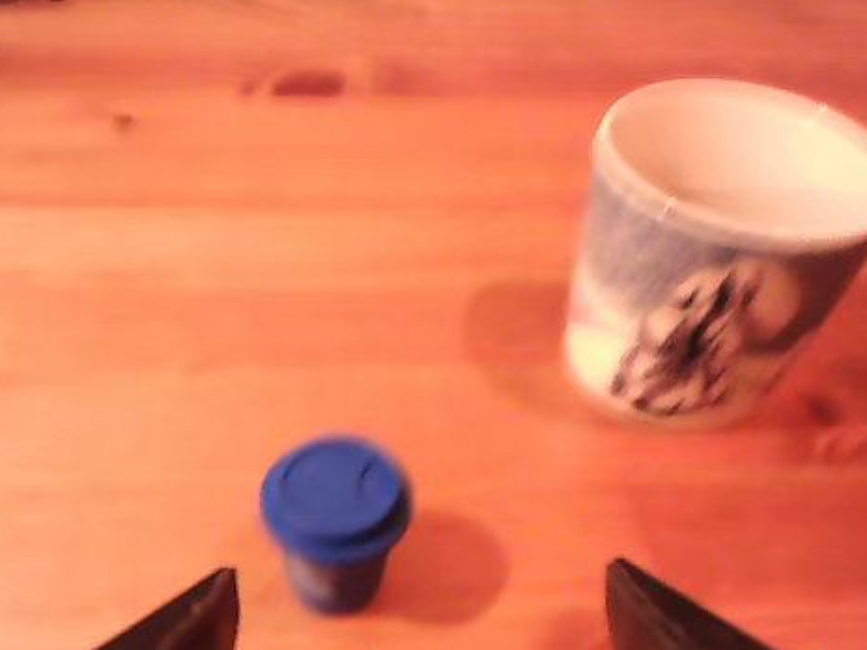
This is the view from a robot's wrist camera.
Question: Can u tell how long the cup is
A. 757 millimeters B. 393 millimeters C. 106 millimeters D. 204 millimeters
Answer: C. 106 millimeters

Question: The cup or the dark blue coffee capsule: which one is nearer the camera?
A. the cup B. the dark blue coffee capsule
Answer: B. the dark blue coffee capsule

